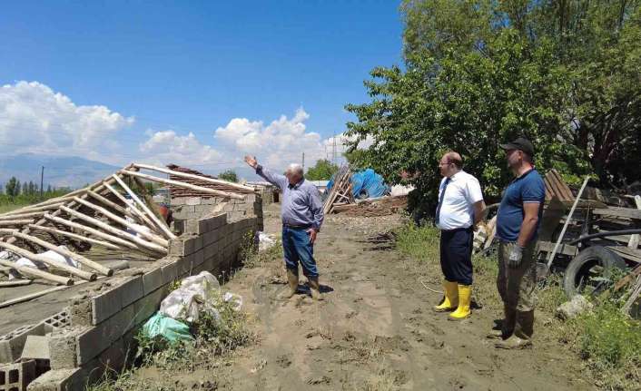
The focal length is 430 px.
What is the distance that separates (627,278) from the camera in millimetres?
4461

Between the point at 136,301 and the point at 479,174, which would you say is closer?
the point at 136,301

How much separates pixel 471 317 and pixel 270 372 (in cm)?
249

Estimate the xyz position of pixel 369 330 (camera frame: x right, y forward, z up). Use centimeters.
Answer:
(52, 457, -144)

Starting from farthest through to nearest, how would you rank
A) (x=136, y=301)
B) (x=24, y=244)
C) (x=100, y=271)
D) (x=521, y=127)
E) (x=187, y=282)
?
(x=521, y=127)
(x=24, y=244)
(x=100, y=271)
(x=187, y=282)
(x=136, y=301)

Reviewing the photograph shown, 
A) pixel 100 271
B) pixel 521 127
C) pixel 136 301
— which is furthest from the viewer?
pixel 521 127

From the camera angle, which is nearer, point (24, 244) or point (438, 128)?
point (24, 244)

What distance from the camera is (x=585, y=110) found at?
11977mm

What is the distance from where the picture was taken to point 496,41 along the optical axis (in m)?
10.1

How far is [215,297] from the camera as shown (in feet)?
14.7

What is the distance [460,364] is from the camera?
148 inches

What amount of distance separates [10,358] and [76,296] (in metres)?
0.78

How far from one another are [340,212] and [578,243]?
1436cm

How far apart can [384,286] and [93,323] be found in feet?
14.1

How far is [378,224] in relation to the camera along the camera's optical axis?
1584cm

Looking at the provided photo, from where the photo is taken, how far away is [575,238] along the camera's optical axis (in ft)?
23.4

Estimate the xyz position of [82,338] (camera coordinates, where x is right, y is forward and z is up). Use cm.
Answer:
(-172, 310, -103)

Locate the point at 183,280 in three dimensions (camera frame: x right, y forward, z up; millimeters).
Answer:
(-1535, 4832, -959)

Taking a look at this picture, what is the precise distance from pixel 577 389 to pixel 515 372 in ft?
1.50

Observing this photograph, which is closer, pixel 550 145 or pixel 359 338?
pixel 359 338

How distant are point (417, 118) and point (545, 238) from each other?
4.14 m

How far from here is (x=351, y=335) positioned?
437 centimetres

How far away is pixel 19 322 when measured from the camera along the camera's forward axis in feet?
16.9
